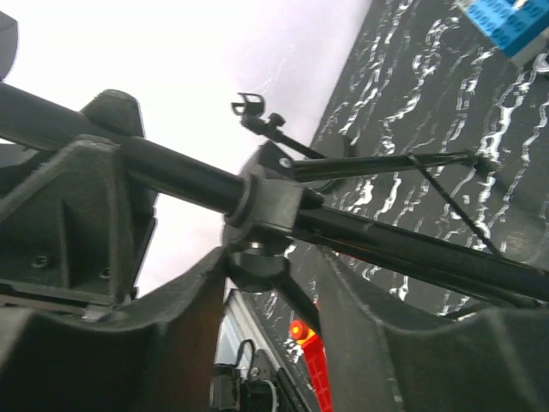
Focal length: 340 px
- more distant of the point at (328, 281) / the point at (177, 260): The point at (177, 260)
- the point at (418, 88) camera depth: 495 mm
- sensor-to-point at (473, 144) distance: 387 mm
- 3D dist the point at (248, 152) to the point at (473, 144): 454 mm
- spatial distance the point at (418, 88) to the point at (177, 260): 572 mm
